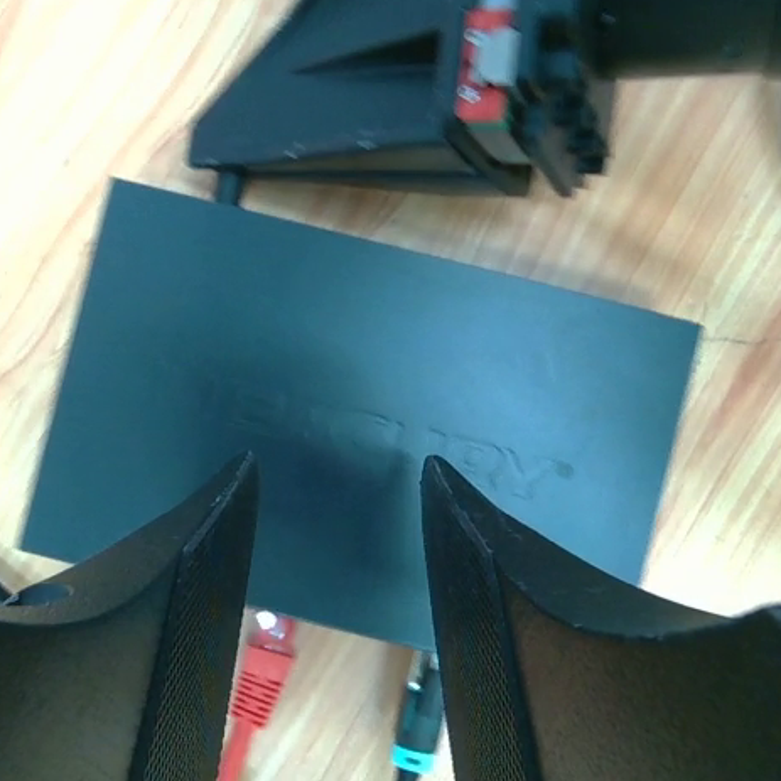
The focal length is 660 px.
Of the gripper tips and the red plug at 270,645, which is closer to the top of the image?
the gripper tips

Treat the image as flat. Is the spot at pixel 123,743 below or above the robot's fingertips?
below

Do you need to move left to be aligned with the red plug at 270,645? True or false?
true

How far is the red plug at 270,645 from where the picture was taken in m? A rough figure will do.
0.18m

